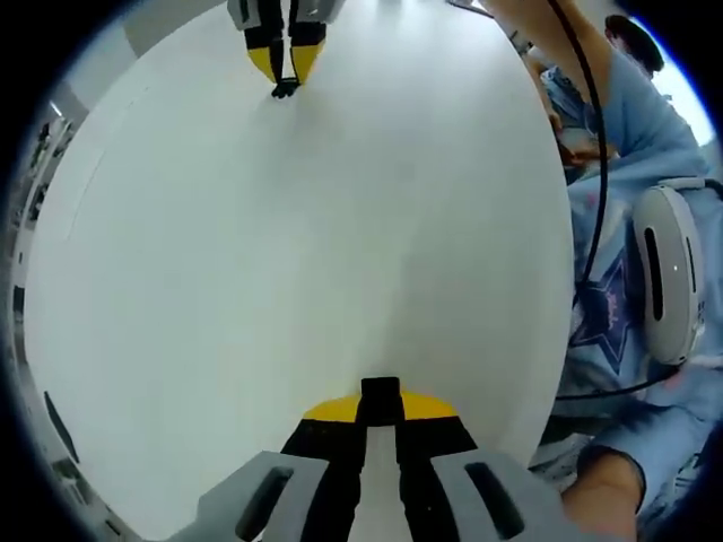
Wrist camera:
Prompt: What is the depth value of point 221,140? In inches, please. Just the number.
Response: 5.4

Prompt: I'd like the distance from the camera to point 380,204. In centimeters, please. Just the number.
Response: 14.0

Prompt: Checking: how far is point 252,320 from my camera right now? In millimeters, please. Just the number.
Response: 122

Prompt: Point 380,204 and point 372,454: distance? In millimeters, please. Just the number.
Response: 152

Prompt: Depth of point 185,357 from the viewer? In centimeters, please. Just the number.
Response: 11.4

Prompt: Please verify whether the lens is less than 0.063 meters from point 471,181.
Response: No

